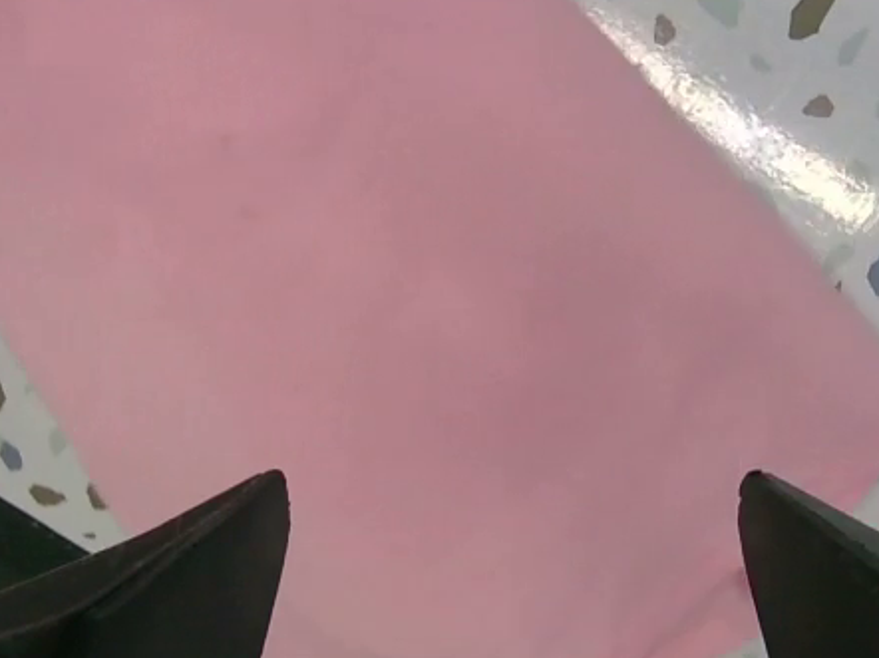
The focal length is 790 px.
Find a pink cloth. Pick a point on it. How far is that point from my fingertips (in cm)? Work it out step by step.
Where the fingertips would meet: at (511, 490), depth ≈ 14.9 cm
Pink cloth: at (315, 199), depth ≈ 32.8 cm
Ahead = object depth − fingertip depth = 32.8 − 14.9 = 17.9 cm
Right of the fingertips ≈ -8.4 cm
Down from the fingertips ≈ -10.0 cm
Total distance = √(ahead² + right² + down²) = √(17.9² + (-8.4)² + (-10.0)²) = 22.2 cm
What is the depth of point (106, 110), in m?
0.33
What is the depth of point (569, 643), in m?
0.36
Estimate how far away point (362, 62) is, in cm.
31.2
